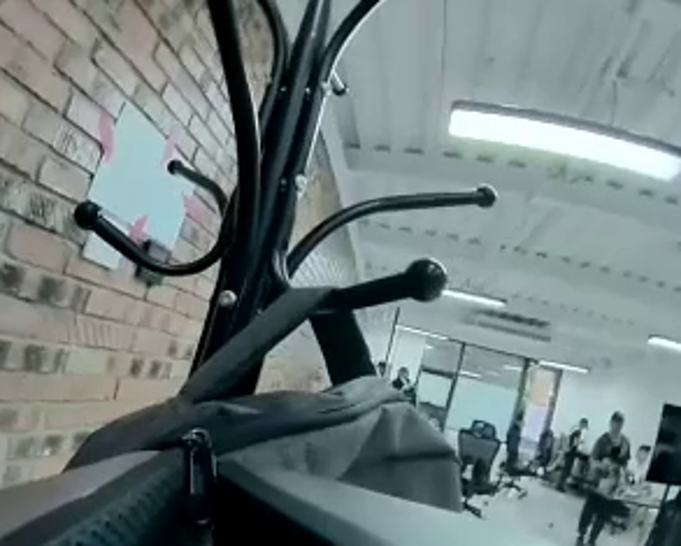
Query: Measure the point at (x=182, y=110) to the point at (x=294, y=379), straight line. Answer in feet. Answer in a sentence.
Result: Going straight from the point at (x=182, y=110) to the point at (x=294, y=379) covers 6.0 feet.
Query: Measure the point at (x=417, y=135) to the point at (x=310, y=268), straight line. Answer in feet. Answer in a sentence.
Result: Going straight from the point at (x=417, y=135) to the point at (x=310, y=268) covers 3.7 feet.
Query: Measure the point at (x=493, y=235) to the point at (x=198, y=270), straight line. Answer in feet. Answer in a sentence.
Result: Going straight from the point at (x=493, y=235) to the point at (x=198, y=270) covers 11.2 feet.
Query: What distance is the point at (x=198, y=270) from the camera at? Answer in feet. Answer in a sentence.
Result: The depth of the point at (x=198, y=270) is 0.8 feet.
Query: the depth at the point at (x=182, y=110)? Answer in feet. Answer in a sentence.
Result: Seen from the camera, the point at (x=182, y=110) lies at a depth of 2.3 feet.
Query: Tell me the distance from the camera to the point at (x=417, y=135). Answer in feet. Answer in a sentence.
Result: The point at (x=417, y=135) appears at a camera distance of 7.6 feet.
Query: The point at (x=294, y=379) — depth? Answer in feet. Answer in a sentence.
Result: The point at (x=294, y=379) appears at a camera distance of 7.1 feet.
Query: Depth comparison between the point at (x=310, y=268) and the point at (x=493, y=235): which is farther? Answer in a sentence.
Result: Between the point at (x=310, y=268) and the point at (x=493, y=235), the one lying at greater depth is the point at (x=493, y=235).
